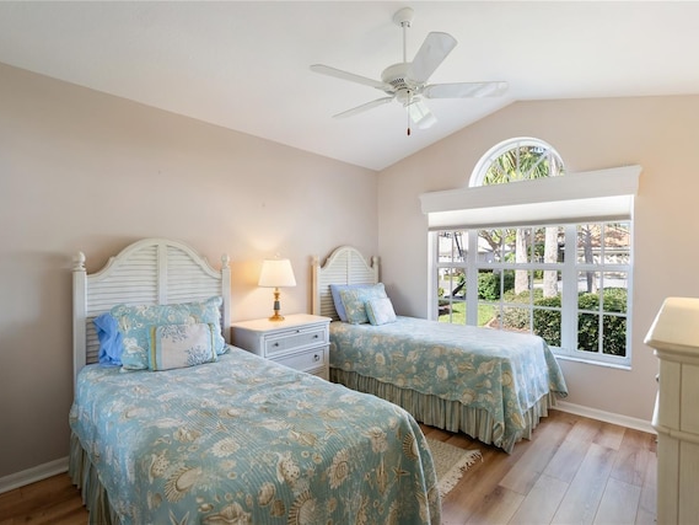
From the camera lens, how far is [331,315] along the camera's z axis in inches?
154

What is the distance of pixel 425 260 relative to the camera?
411cm

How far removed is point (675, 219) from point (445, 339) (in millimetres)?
1917

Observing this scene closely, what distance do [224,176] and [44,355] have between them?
1719 mm

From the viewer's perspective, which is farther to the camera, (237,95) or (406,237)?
(406,237)

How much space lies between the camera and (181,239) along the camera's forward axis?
9.41 feet

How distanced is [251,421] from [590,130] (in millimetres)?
3319

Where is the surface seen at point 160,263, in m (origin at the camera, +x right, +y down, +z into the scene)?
(-1.35, 0.01, 2.68)

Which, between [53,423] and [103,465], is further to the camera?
[53,423]

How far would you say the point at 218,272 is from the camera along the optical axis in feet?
9.76

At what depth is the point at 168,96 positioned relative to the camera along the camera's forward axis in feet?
8.65

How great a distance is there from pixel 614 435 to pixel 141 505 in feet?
10.1

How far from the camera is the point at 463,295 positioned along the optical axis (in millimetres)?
3934

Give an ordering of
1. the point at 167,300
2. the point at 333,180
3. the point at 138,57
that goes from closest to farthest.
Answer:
the point at 138,57
the point at 167,300
the point at 333,180

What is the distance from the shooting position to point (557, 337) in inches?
131

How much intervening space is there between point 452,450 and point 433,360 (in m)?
0.62

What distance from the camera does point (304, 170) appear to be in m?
3.72

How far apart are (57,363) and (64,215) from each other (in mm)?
921

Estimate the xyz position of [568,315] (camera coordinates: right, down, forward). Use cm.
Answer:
(199, 48, 324)

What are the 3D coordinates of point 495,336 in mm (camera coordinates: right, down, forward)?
(1216, 611, 2987)

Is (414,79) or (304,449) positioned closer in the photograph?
(304,449)

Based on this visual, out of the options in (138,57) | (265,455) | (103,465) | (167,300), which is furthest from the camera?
(167,300)

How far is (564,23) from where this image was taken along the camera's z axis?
2.04 meters
